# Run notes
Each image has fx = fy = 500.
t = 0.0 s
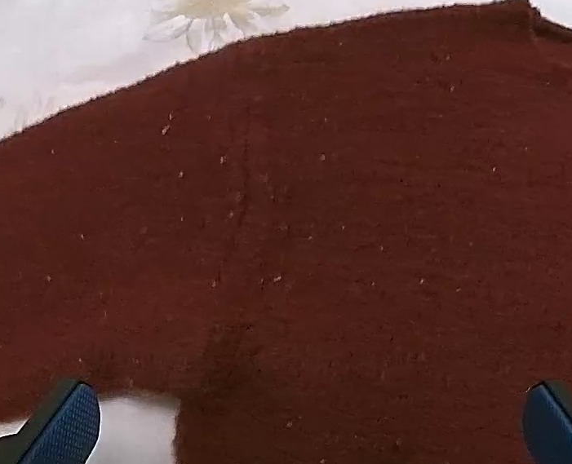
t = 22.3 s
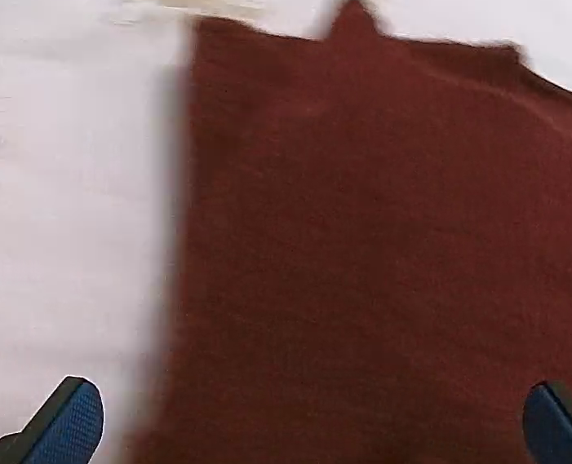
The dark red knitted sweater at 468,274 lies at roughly 0.216 m from the camera.
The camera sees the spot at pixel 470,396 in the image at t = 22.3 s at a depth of 0.192 m.
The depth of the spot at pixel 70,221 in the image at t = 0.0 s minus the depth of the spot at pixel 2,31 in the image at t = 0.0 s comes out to -0.103 m.
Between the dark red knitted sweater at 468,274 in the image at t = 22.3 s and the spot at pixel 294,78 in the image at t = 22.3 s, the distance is 0.126 m.
